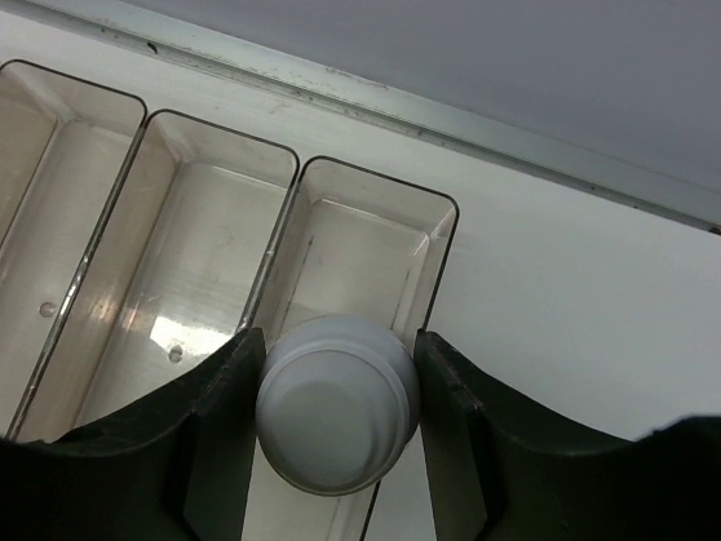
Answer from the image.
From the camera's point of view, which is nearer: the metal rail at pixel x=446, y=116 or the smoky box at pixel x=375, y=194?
the smoky box

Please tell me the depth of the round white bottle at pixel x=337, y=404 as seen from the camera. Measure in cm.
about 10cm

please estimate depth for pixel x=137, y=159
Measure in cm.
about 24cm

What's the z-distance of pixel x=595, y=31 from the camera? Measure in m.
about 0.25m

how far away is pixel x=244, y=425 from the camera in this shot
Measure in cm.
about 11cm

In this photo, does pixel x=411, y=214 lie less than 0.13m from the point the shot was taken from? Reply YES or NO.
NO

